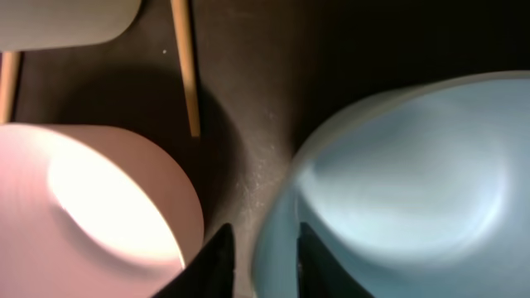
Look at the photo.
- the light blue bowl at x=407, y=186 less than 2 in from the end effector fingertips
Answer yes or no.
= no
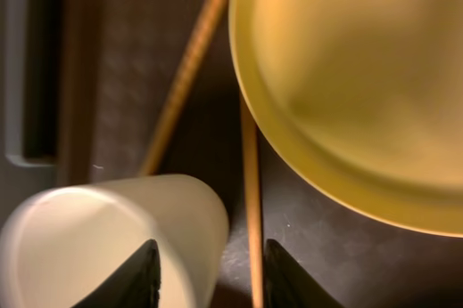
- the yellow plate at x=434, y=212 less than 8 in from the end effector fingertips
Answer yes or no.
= yes
